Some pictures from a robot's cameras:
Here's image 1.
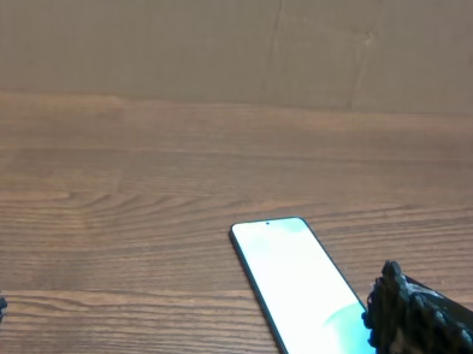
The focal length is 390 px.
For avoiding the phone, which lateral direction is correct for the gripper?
left

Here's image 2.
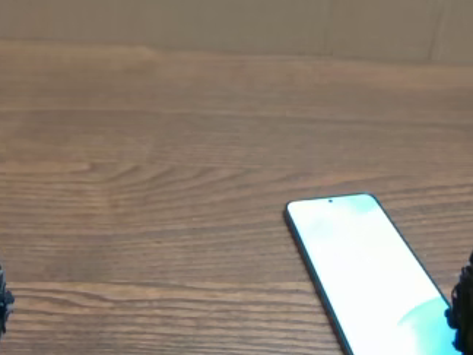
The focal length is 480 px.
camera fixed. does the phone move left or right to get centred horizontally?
left

